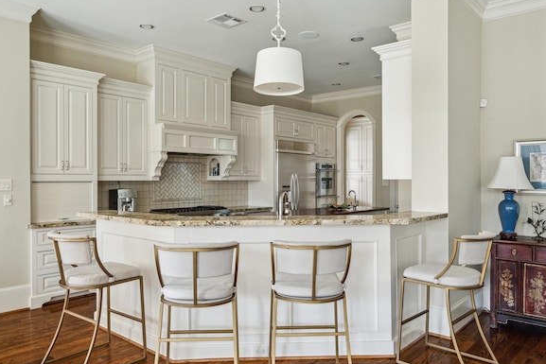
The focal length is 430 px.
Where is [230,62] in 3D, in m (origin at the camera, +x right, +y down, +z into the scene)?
(-0.59, -1.64, 5.92)

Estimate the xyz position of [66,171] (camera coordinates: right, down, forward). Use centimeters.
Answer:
(-217, -11, 451)

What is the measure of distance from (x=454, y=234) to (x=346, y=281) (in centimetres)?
119

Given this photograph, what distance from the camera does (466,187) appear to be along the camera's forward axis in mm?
3881

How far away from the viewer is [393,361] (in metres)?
2.96

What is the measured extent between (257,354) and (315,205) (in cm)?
445

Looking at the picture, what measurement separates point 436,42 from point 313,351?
2.64 meters

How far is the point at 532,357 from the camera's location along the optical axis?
3.05m

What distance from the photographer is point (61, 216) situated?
4.52 m

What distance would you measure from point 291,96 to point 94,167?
4011mm

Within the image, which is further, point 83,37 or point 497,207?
point 83,37

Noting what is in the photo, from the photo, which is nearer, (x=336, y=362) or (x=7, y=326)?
(x=336, y=362)

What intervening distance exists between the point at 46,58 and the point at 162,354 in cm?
353

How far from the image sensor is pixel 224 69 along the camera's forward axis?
237 inches

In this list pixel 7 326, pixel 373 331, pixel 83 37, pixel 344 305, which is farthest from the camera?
pixel 83 37

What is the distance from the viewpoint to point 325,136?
25.1ft

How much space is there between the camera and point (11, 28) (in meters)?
4.08

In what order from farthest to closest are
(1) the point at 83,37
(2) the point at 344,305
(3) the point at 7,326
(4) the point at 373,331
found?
1. (1) the point at 83,37
2. (3) the point at 7,326
3. (4) the point at 373,331
4. (2) the point at 344,305

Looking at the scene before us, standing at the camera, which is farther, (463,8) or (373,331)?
(463,8)

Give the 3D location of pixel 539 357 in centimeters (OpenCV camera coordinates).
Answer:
(187, 124, 306)

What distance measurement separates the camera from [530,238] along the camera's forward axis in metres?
3.77

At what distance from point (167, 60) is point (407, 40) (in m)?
2.86

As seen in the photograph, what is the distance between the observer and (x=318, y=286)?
2515 mm
